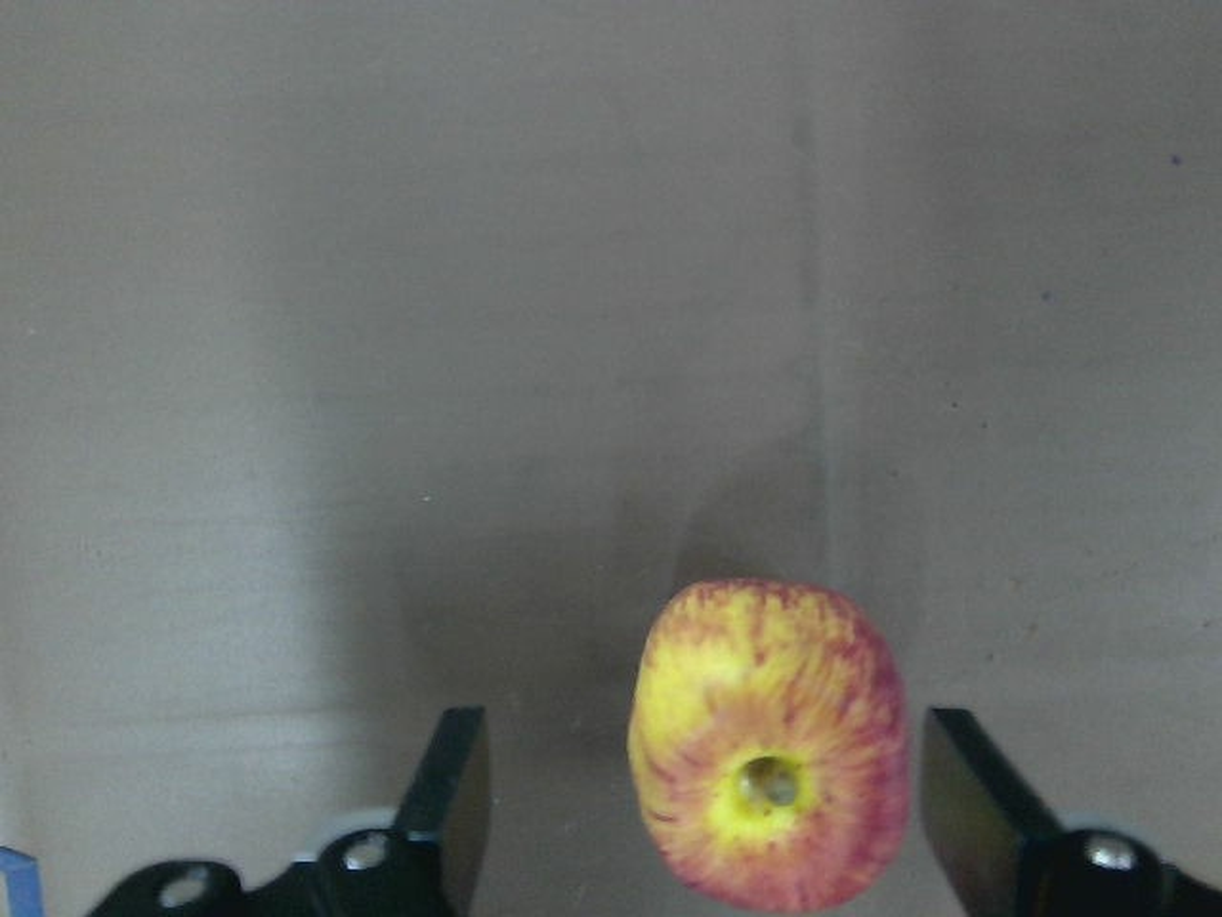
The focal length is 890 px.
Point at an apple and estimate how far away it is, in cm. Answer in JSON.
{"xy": [770, 721], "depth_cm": 17.2}
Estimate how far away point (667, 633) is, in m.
0.189
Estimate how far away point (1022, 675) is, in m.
0.245
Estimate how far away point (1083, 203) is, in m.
0.235
